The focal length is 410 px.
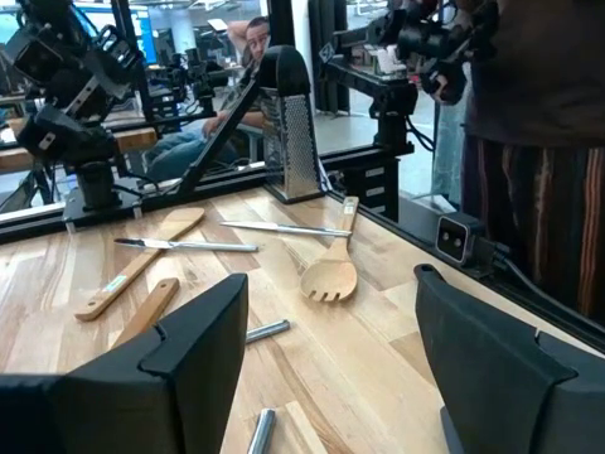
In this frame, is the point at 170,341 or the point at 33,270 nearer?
the point at 170,341

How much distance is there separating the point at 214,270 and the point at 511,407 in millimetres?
465

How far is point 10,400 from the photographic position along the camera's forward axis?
35 mm

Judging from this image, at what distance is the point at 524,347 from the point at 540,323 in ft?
1.16

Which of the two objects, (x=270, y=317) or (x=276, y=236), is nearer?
(x=270, y=317)

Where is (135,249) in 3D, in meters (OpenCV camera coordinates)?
(-0.243, 0.032, 0.589)

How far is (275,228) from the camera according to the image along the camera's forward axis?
598 millimetres

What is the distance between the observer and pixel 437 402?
0.964 feet

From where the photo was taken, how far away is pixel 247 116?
0.73m

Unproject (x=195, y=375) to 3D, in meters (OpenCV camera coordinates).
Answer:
(-0.017, 0.024, 0.065)

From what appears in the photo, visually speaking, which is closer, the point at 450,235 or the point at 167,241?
the point at 450,235

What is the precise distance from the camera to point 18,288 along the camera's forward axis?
1.681 ft

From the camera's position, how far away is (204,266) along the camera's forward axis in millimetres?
519

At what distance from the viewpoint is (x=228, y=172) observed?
2.727ft

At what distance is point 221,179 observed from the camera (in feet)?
2.64

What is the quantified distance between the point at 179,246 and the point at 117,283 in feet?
0.37

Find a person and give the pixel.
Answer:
[576, 150]

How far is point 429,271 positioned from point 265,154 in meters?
0.41
